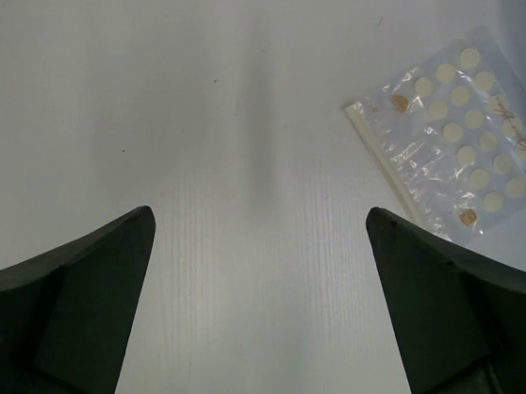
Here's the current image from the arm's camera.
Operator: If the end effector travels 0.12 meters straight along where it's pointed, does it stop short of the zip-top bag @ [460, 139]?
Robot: Yes.
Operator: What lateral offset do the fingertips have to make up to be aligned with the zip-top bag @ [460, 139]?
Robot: Close to 17.9 centimeters to the right.
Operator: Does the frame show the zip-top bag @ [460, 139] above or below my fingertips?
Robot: The zip-top bag @ [460, 139] appears above the fingertips in the frame.
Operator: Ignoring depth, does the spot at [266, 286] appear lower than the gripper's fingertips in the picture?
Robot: Yes.
